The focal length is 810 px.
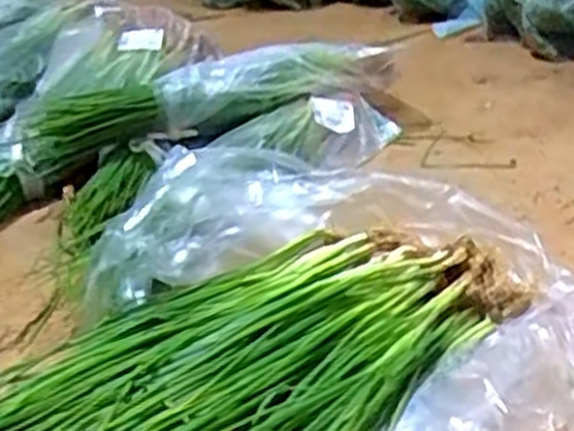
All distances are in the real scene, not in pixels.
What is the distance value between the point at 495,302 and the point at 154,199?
35.0 cm

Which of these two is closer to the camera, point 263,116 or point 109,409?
point 109,409

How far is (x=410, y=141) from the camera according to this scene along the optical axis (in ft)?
4.00

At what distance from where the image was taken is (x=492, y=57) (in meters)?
1.49

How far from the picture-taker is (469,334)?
2.574 feet

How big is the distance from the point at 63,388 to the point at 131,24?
0.77m

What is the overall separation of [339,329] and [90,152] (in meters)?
0.56

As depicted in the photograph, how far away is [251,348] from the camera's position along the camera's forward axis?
0.73 metres

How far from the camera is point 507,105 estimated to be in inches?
51.40

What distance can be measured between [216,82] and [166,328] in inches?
18.27

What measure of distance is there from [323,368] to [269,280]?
170 mm

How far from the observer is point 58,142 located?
1082mm

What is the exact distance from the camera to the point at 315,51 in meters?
1.23

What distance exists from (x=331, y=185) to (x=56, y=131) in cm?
40.7

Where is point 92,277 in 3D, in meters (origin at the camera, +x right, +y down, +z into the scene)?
(-0.205, 0.065, 0.848)

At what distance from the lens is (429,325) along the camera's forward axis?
30.13 inches

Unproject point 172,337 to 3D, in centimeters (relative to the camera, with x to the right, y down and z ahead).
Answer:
(-11.0, 11.7, 77.8)

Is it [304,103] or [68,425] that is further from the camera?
[304,103]

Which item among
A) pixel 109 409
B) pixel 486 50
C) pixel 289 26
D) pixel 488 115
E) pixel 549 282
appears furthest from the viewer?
pixel 289 26

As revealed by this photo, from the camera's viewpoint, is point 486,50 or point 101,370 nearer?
point 101,370

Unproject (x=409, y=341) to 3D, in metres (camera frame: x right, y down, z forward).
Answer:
(0.111, 0.114, 0.746)

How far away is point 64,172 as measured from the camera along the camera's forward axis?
3.820 feet

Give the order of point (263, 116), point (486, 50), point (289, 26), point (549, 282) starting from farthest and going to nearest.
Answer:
point (289, 26), point (486, 50), point (263, 116), point (549, 282)
